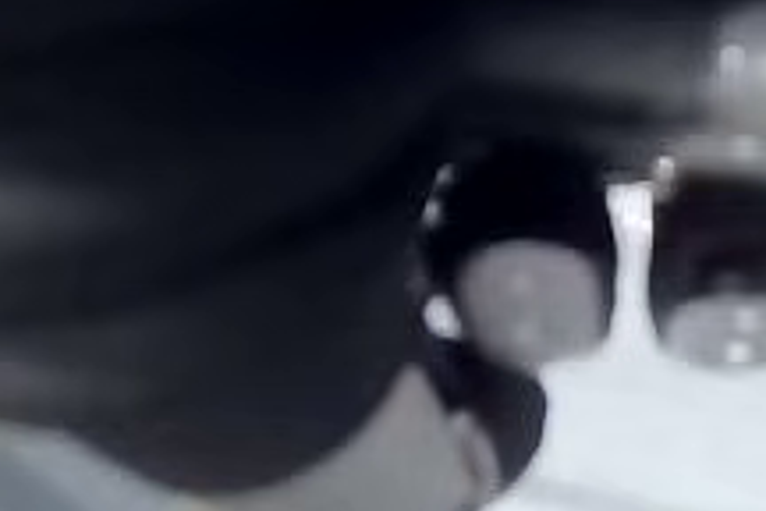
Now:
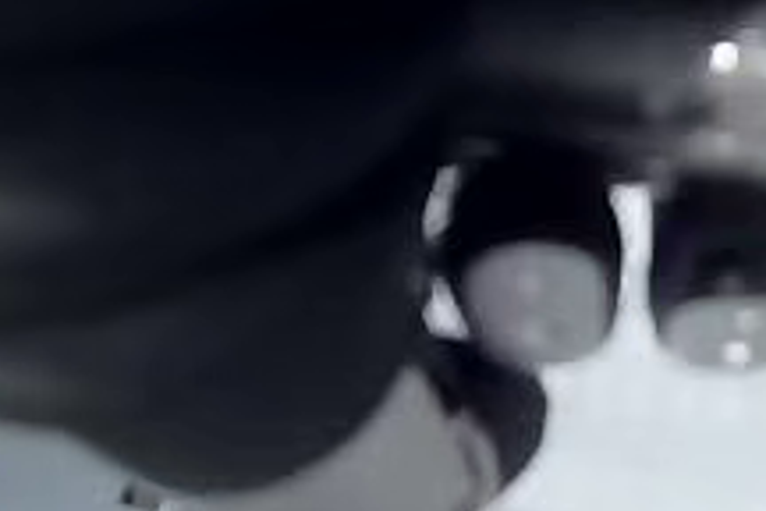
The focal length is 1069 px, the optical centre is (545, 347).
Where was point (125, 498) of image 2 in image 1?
hidden
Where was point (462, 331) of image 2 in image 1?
on the gripper
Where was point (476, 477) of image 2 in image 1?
on the gripper
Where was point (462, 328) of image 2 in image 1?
on the gripper
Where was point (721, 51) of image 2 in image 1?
moved
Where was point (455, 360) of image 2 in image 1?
on the gripper
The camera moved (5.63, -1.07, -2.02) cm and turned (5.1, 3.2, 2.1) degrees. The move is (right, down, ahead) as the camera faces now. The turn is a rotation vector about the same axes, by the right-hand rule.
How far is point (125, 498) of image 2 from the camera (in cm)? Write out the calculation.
In image 1: hidden, so can't triangulate
Depth by eye ≈ 32.1 cm
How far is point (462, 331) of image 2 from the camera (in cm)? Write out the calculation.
In image 1: it moves with the camera, so can't triangulate
Depth by eye ≈ 10.5 cm
